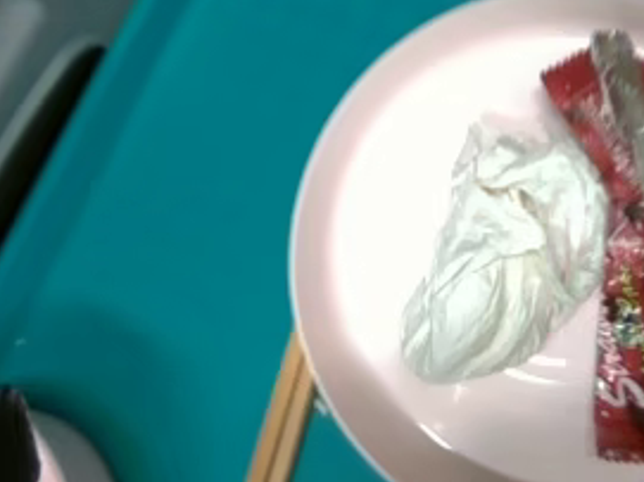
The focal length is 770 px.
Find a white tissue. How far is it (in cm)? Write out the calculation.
Location: (519, 262)
Endpoints: (475, 376), (561, 127)
Apparent span = √((561 − 475)² + (376 − 127)²) = 263 px
True span ≈ 9.3 cm
Distance from the camera = focal length × true span ÷ apparent span = 770 × 9.3 ÷ 263 = 27.2 cm
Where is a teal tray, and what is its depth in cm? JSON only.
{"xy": [127, 319], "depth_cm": 31.2}
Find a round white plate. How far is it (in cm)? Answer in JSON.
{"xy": [481, 445], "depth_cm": 25.8}
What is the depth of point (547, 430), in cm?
25.7
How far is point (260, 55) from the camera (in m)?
0.328
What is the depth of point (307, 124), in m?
0.314
